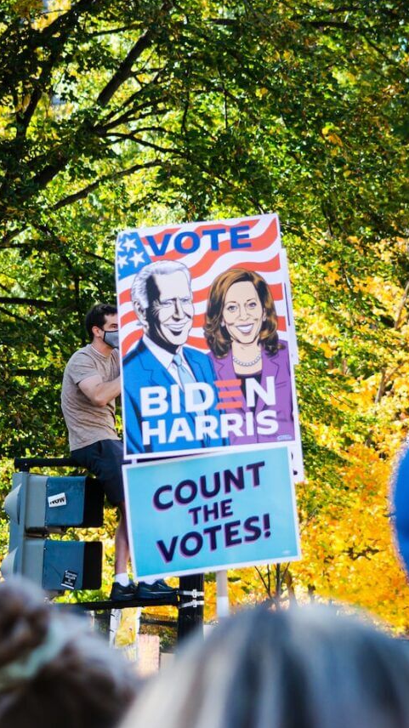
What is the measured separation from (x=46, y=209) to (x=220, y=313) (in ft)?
46.3

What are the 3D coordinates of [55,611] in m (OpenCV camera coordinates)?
(-0.15, 0.25, 2.30)

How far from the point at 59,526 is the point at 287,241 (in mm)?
15157

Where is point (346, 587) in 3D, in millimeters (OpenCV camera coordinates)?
(2123, 3337, 33822)

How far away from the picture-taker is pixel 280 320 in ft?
37.5

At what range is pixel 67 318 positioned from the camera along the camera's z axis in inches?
1040

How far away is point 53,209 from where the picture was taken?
91.0 feet

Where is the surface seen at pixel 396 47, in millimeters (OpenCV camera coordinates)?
(2120, -3494, 25003)

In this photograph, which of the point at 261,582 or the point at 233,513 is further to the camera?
the point at 261,582

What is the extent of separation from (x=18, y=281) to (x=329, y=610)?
1243 inches

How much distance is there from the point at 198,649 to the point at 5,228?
22.4m

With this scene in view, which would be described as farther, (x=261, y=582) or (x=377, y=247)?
(x=261, y=582)

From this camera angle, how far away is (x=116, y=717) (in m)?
2.07

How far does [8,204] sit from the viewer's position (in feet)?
72.0

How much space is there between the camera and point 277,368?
11376 mm

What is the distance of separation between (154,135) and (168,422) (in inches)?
812

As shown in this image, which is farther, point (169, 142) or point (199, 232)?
point (169, 142)

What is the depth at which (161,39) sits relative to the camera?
21.7 meters

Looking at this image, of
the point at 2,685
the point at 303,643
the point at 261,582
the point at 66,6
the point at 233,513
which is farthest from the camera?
the point at 261,582

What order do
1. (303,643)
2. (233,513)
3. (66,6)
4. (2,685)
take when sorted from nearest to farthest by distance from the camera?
(303,643) < (2,685) < (233,513) < (66,6)

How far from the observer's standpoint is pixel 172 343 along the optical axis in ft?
38.0

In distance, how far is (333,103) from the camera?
904 inches

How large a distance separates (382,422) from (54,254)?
8.92 meters
